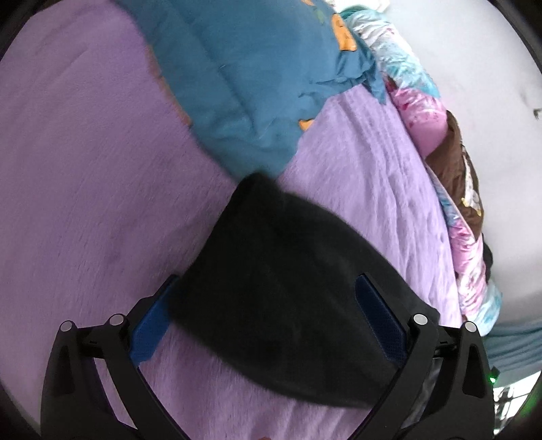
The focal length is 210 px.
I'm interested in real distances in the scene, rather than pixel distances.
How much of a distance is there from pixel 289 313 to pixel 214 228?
3.01 inches

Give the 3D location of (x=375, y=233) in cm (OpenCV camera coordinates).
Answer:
(12.9, 1.4, 22.6)

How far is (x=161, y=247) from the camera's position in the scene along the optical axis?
0.104 meters

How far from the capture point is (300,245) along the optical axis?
15.5cm

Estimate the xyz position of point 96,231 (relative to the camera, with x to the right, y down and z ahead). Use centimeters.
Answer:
(-9.1, 0.5, 8.5)

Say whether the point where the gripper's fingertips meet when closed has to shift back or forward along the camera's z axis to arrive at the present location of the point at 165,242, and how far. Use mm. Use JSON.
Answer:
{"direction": "back", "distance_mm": 25}

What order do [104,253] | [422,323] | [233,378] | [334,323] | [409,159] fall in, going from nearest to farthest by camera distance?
[422,323]
[104,253]
[233,378]
[334,323]
[409,159]

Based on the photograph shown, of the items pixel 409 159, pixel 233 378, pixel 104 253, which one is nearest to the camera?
pixel 104 253

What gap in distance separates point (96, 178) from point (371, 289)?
0.528ft

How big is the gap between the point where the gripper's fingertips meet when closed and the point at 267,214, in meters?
0.043

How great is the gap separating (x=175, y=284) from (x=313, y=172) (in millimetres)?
152

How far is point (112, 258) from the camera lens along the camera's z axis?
8.8 centimetres

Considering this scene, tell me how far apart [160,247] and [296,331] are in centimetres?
10.5

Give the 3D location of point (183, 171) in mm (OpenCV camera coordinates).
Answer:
(-52, -31, 121)

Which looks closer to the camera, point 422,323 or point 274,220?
point 422,323

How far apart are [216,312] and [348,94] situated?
1.290 feet

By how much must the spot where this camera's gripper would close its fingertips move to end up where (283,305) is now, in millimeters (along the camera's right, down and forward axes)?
(11, 22, 4)

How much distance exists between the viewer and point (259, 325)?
0.400ft

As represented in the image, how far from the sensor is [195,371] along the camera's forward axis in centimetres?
9.6

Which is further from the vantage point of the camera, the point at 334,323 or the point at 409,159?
the point at 409,159

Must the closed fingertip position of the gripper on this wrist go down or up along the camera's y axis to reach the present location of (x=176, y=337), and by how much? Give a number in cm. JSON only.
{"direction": "down", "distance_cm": 3.1}

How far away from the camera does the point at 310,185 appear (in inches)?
7.27

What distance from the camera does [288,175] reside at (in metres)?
0.173

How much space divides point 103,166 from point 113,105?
49 mm

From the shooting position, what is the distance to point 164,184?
0.366 feet

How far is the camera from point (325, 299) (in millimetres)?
152
